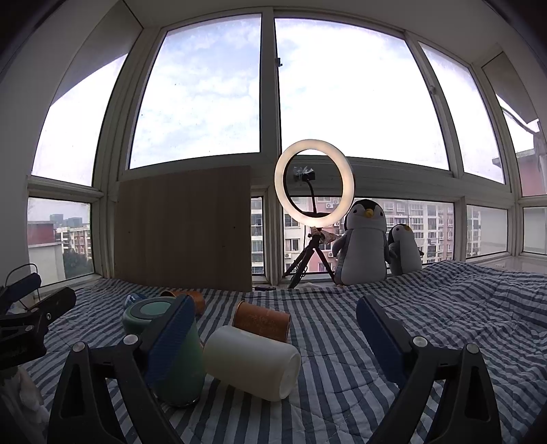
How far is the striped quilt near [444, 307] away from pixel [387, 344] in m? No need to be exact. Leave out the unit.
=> 0.44
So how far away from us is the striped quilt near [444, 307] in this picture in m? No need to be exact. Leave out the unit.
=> 0.33
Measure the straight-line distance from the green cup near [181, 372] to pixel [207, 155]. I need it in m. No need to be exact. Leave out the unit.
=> 0.72
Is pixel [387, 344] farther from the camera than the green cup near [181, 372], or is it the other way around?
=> green cup near [181, 372]
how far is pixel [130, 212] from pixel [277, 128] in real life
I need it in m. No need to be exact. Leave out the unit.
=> 0.63
